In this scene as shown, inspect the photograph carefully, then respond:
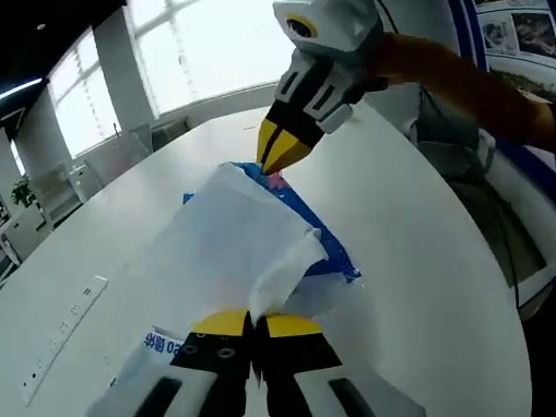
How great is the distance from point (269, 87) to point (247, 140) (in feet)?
4.538

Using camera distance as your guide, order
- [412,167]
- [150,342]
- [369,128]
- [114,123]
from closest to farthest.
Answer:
[150,342]
[412,167]
[369,128]
[114,123]

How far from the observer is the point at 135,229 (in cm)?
42.8

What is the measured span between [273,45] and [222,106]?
798 mm

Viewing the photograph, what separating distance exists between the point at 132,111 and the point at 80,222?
2.453 metres

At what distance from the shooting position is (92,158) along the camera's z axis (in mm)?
1005

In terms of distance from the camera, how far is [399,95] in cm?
162.4

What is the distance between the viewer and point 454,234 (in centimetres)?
24.2

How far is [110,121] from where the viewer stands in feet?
8.051

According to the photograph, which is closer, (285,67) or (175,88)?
(285,67)

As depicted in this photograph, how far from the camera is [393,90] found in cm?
161.7

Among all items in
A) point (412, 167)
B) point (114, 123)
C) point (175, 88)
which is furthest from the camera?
point (114, 123)

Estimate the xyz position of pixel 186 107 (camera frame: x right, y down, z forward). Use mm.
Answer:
(-976, -1089, 2175)

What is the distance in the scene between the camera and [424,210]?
29.7cm

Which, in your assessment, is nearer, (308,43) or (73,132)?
(308,43)

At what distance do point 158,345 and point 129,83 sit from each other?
3041 millimetres

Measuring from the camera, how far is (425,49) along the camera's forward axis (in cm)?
14.7

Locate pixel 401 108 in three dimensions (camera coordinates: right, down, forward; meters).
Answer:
(1.102, -0.864, 1.685)

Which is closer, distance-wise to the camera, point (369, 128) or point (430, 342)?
point (430, 342)

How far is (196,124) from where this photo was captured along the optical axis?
2261mm

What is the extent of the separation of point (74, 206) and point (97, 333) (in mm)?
2495

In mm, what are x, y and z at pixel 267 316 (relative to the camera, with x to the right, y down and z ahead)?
(-4, 49, 98)

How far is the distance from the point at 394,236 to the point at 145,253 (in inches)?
15.39
